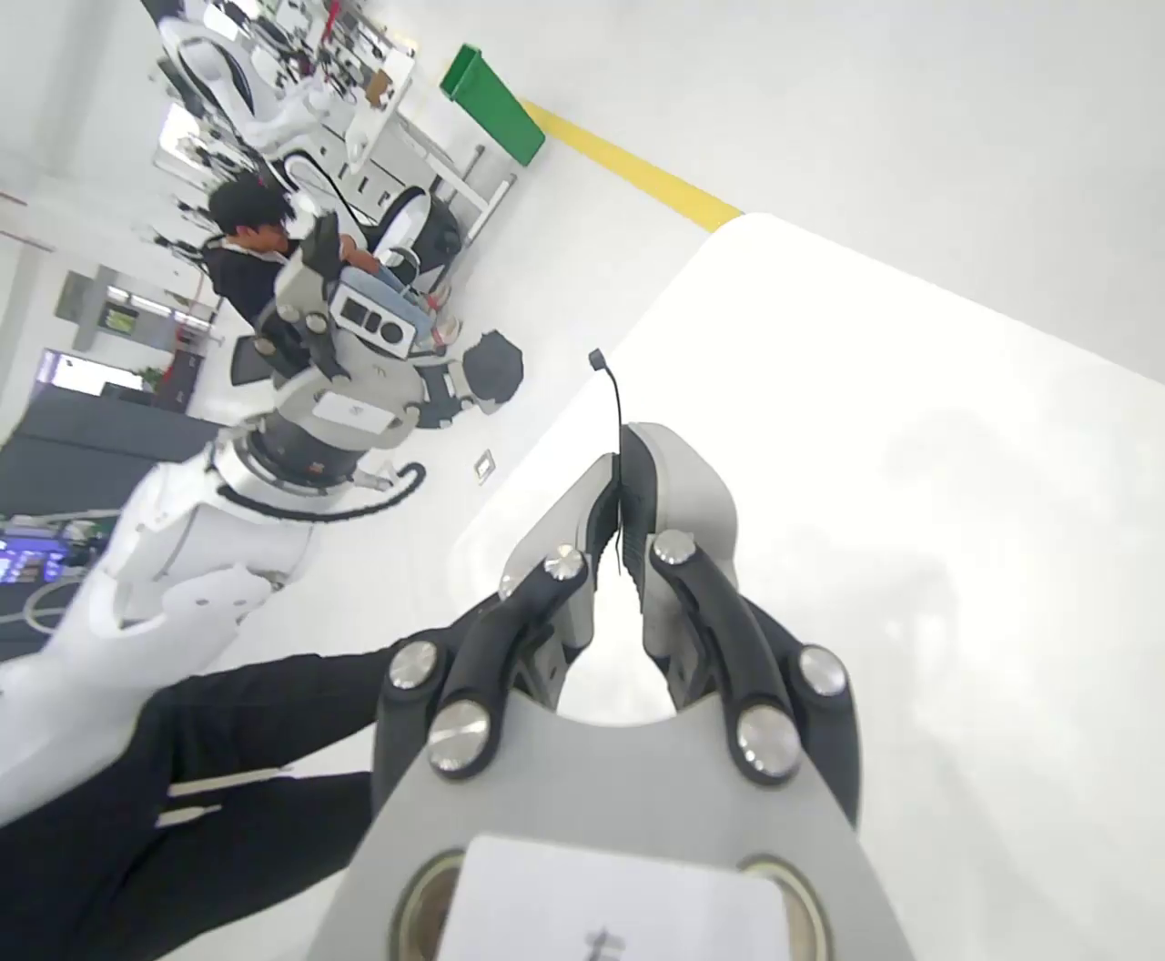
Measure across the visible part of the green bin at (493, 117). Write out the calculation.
Physical size ≈ 22.0 cm
Edges: (477, 123), (509, 89)
Size in pixels = √((509 - 477)² + (123 - 89)²) = 47 px
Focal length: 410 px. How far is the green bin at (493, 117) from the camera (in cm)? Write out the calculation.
Distance from the camera = focal length × physical size / size in pixels = 410 × 22.0 / 47 = 191.9 cm
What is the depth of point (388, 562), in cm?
199.8
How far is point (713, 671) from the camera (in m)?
0.07
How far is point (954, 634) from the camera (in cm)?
24.4
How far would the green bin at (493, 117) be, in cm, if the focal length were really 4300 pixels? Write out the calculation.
Distance from the camera = focal length × physical size / size in pixels = 4300 × 22.0 / 47 = 2012.8 cm
